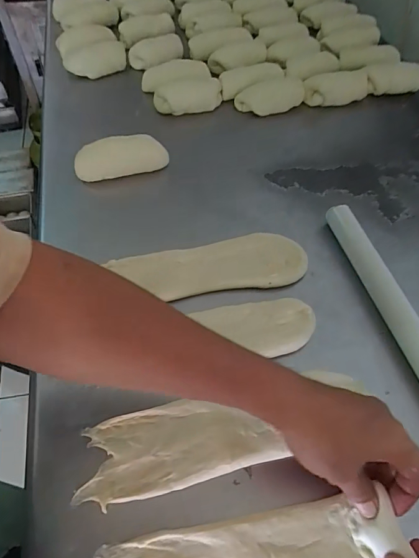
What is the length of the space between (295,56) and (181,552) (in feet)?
2.560

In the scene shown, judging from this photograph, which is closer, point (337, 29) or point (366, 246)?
point (366, 246)

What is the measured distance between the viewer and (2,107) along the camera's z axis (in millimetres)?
1990

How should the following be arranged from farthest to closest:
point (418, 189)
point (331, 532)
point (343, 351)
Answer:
1. point (418, 189)
2. point (343, 351)
3. point (331, 532)

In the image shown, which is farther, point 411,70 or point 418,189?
point 411,70

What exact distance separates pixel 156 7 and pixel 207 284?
0.682 metres

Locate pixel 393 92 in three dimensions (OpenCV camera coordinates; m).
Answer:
(0.332, -0.336, 0.702)

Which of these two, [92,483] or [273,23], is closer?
[92,483]

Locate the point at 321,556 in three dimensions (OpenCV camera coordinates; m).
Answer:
(0.090, 0.222, 0.311)

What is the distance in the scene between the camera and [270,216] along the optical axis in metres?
0.549

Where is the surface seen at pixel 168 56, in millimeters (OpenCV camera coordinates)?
(-76, -413, 723)

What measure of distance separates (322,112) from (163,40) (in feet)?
1.090

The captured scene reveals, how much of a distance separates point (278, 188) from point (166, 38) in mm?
409

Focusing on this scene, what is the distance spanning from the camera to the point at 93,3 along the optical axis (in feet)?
2.728

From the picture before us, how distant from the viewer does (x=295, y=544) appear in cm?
31.6

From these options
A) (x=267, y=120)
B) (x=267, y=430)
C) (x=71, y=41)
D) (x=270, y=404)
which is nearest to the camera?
(x=270, y=404)

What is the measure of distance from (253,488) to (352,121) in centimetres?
59.6

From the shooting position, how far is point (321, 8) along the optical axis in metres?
0.847

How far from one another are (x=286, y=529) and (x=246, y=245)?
30.0 cm

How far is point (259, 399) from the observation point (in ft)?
0.917

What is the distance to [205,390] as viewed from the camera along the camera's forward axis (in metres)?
0.280

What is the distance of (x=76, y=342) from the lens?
0.248 meters

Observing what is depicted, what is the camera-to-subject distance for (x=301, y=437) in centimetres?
28.6
